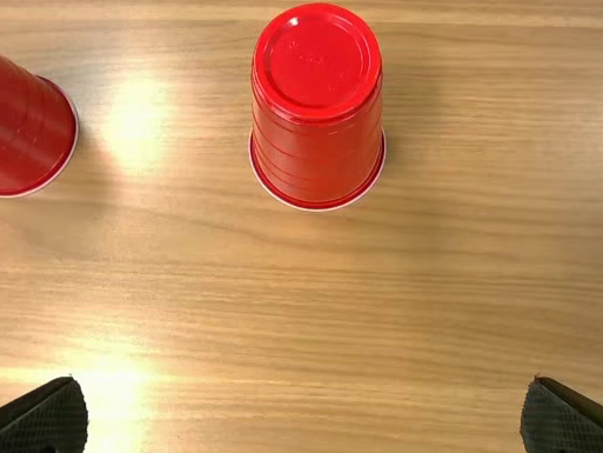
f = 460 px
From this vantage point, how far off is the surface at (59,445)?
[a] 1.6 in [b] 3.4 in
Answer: b
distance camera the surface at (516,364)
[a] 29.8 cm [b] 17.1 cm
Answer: a
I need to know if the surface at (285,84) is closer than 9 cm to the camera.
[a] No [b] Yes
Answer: a
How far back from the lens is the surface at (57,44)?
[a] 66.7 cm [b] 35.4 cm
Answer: b
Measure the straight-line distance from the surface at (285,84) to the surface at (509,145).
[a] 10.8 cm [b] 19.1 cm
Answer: b
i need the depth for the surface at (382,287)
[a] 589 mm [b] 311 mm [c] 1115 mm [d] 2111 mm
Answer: b
